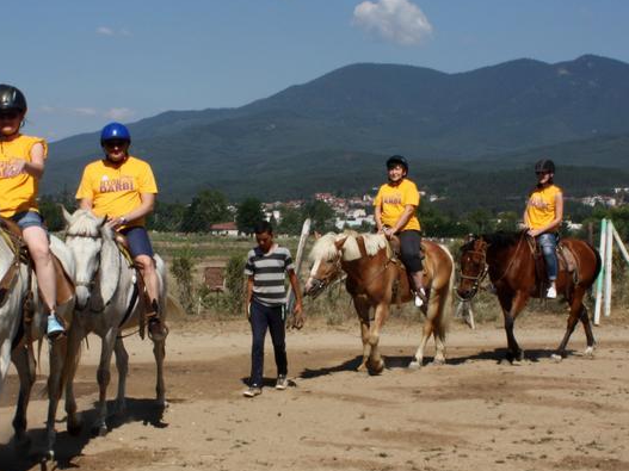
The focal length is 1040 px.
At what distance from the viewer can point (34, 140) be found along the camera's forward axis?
29.6 feet

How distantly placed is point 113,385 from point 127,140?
4.09 metres

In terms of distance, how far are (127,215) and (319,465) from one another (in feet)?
10.6

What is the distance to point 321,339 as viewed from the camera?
19.9 meters

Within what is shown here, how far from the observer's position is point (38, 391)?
12.7 m

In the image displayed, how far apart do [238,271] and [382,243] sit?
8674 mm

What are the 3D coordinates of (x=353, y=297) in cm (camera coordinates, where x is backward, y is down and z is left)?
(-1560, 93, -59)

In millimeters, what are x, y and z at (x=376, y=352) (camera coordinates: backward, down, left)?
(-15019, 1688, -893)

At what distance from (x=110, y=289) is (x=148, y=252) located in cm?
87

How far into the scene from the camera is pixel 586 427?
11.6 metres

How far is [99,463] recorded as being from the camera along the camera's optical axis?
9.42 meters

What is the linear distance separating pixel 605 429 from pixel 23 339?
251 inches

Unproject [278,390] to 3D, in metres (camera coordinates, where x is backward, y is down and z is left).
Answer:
(-13.63, 2.04, 0.47)

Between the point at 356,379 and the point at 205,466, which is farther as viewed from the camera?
the point at 356,379

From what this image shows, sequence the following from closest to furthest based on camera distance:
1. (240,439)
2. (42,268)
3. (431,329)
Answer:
(42,268)
(240,439)
(431,329)

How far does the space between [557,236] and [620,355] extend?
237 centimetres

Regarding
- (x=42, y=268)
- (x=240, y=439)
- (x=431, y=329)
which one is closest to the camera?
(x=42, y=268)

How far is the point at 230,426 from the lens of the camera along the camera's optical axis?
1122 centimetres

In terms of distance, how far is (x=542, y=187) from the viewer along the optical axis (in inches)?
665

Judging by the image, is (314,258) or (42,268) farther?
(314,258)

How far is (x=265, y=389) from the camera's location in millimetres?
13774

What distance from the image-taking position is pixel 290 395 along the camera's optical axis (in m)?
13.3

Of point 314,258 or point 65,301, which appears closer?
point 65,301
